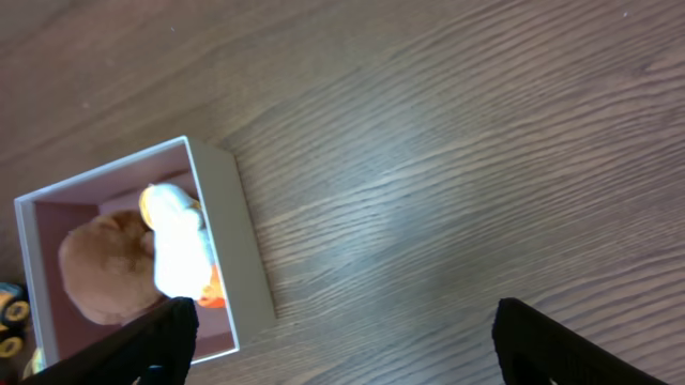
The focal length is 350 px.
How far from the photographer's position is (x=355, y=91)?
0.381 m

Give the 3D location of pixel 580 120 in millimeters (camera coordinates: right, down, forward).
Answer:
(236, -69, 337)

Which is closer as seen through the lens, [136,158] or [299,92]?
[136,158]

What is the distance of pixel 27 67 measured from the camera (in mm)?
468

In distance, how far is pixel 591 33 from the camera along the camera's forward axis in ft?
1.123

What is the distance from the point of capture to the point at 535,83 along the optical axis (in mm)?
348

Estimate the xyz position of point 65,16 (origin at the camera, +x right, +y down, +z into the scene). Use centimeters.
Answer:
(-36.9, -23.5, 46.4)

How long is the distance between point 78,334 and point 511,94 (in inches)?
19.87

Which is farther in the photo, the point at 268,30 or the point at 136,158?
the point at 268,30

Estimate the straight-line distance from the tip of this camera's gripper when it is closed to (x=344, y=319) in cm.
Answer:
28.5

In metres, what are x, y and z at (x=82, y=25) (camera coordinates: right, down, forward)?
(-0.342, -0.221, 0.458)

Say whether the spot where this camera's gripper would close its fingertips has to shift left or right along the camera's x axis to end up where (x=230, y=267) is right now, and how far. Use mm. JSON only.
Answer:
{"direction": "left", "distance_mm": 96}

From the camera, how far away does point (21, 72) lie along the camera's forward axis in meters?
0.469

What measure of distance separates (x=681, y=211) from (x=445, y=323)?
237mm

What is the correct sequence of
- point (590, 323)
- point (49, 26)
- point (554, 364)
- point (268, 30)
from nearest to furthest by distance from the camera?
point (554, 364) < point (590, 323) < point (268, 30) < point (49, 26)

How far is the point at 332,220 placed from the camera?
1.224 feet

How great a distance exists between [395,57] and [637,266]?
0.309 meters

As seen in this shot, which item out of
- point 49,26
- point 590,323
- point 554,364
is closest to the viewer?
point 554,364

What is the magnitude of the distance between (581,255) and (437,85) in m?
0.218

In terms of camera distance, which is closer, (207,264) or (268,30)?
(207,264)

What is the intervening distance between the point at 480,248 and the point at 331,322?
170mm

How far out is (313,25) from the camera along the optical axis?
1.305 feet

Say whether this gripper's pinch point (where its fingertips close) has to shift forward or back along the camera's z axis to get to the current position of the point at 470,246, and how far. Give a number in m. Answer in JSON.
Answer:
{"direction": "forward", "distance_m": 0.251}

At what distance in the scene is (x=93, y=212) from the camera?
415 millimetres

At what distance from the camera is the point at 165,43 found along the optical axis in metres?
0.432

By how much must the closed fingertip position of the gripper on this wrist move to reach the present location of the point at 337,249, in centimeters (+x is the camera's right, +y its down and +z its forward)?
(-0.2, 2.7, 27.5)

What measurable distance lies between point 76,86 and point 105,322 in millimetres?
311
